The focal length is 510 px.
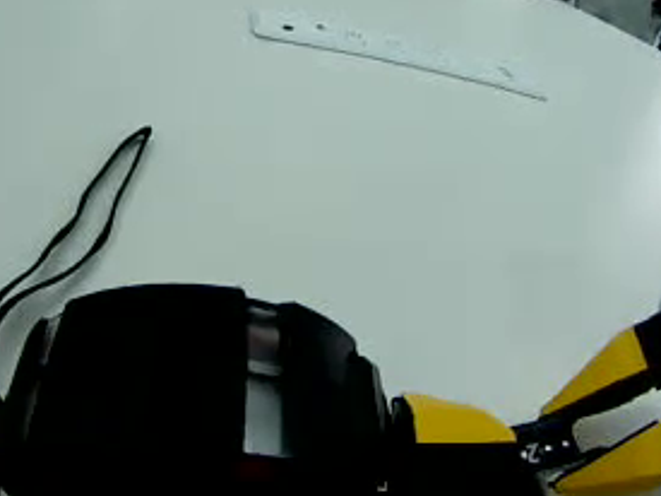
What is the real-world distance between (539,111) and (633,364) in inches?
12.86

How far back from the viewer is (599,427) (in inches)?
7.86

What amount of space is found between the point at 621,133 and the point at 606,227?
8.67 inches

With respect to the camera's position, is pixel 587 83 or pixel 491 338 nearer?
pixel 491 338

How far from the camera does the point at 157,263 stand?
195 mm

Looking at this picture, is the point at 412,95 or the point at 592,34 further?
the point at 592,34

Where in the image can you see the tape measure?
[191,429]

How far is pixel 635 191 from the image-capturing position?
1.286 ft

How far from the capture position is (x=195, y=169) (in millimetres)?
242

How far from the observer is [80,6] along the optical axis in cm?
33.9

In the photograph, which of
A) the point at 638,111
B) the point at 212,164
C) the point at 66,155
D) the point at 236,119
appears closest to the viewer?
the point at 66,155

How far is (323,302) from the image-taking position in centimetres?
21.0

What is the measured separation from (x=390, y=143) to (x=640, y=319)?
19.5 centimetres

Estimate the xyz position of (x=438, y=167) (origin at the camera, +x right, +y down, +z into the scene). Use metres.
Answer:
(0.068, -0.048, 0.310)

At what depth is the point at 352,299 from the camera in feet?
0.707

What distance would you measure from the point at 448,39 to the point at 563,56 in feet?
0.801

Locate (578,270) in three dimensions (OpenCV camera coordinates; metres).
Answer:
(0.150, 0.018, 0.281)

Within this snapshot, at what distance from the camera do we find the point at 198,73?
1.014 ft
